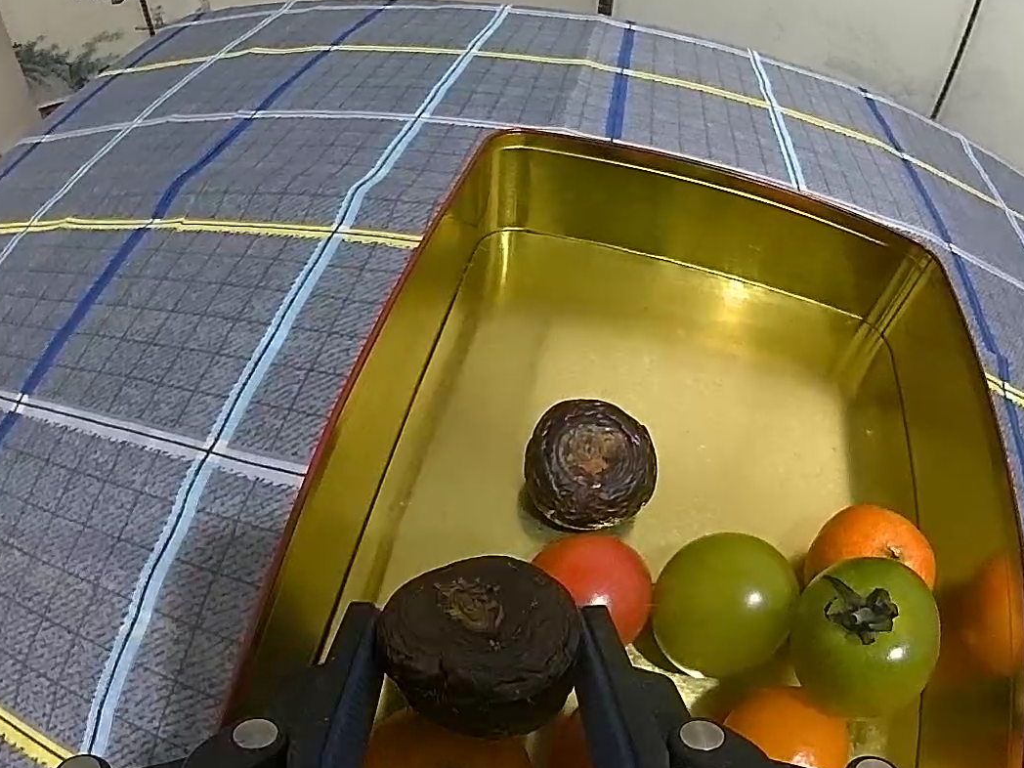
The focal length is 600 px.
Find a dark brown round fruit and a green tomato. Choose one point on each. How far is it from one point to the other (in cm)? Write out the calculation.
Dark brown round fruit: at (480, 641), depth: about 9.9 cm
Green tomato: at (865, 628), depth: about 9.5 cm
Gap in the image plane: about 7.5 cm
Depth gap = 9.9 - 9.5 = 0.4 cm
Total distance = sqrt(gap in the image plane^2 + depth gap^2) = sqrt(7.5^2 + 0.4^2) = 7.5 cm
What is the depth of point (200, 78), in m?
0.338
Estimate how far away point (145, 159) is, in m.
0.280
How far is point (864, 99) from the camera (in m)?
0.345
